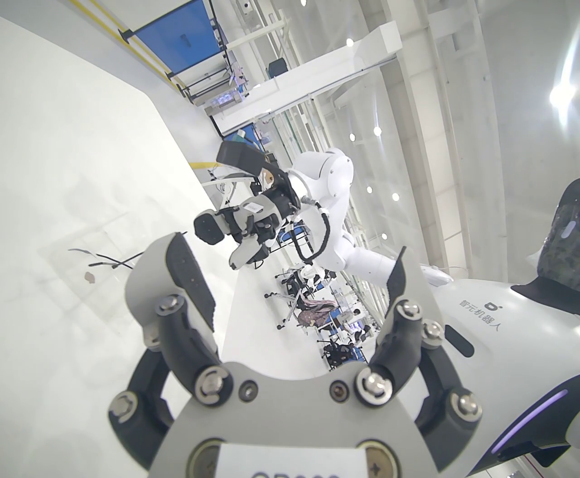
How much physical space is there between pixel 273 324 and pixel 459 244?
172.62 inches

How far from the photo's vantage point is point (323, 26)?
13.969ft

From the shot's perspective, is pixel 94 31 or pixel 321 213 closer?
pixel 321 213

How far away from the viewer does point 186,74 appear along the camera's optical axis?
358.8 centimetres

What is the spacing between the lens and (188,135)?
10.241 feet

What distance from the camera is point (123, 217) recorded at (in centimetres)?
31.9

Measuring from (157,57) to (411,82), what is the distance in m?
3.876

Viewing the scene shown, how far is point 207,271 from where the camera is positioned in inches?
19.83

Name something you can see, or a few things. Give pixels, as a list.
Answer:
- zip tie (108, 261)

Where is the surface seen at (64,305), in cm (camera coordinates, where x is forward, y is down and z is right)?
(19.0, 6.3, -21.7)

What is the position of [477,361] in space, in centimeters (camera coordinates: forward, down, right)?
(31.6, 19.1, 28.4)

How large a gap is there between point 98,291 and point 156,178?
318 millimetres

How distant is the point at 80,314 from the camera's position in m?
0.201

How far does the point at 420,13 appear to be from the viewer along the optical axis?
285.8 cm

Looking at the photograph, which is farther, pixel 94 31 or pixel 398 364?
pixel 94 31

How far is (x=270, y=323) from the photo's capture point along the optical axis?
265.6cm

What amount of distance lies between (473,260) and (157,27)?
22.426ft
